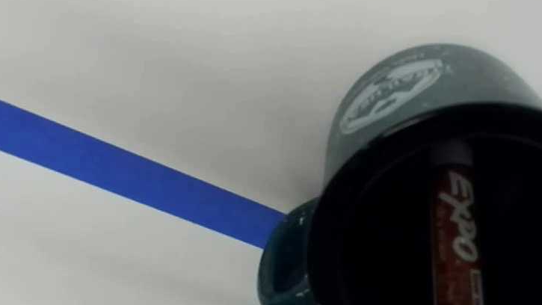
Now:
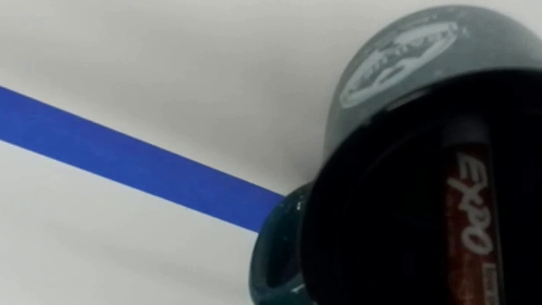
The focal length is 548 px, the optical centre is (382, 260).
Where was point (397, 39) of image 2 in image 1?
[390, 74]
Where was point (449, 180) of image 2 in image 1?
[441, 195]
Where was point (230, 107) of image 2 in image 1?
[234, 129]
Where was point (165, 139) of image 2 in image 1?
[171, 158]
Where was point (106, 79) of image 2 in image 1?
[118, 102]
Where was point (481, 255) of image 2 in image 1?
[469, 262]
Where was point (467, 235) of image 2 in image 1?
[458, 244]
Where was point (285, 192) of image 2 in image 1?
[286, 210]
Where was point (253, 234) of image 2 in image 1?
[258, 247]
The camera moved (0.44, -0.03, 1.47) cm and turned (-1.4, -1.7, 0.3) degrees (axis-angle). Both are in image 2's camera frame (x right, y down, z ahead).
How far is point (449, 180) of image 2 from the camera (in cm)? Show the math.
Match in image 1: (441, 195)
Lens distortion: small
Without the rotation = (441, 195) rotated by (1.4, 1.7, -0.3) degrees = (457, 181)
Shift in x = 457 − 449 = 8 px, too small to triangulate
Depth by eye ≈ 17.6 cm
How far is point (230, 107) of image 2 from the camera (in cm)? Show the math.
Match in image 1: (234, 129)
Lens distortion: small
Without the rotation = (234, 129) rotated by (1.4, 1.7, -0.3) degrees = (250, 117)
Shift in x = 250 − 230 = 20 px
Pixels from centre = 250 − 382 = -132 px
Depth = (focal length × move right − pixels from centre × move ahead) / shift = (548 × 0.44 − (-132) × 1.47) / 20 = (241.12 − (-194.04)) / 20 = 435.16 / 20 = 21.8 cm
